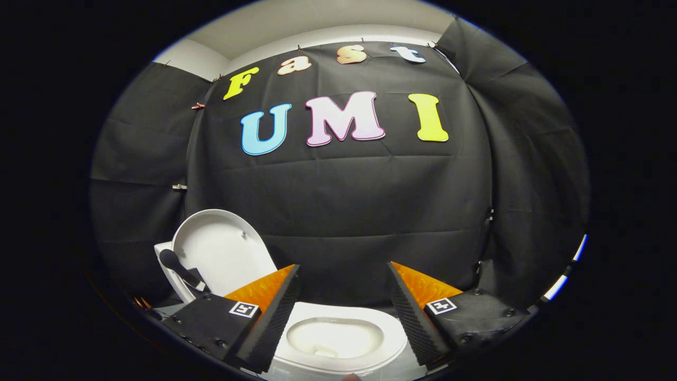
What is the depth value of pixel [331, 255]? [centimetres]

73.2 cm

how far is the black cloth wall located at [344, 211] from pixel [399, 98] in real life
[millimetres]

682 mm

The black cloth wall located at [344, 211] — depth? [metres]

0.723 m

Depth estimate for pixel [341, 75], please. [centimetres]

71.3 cm

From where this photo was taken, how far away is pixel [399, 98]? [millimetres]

679 mm

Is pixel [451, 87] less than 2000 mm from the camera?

Yes

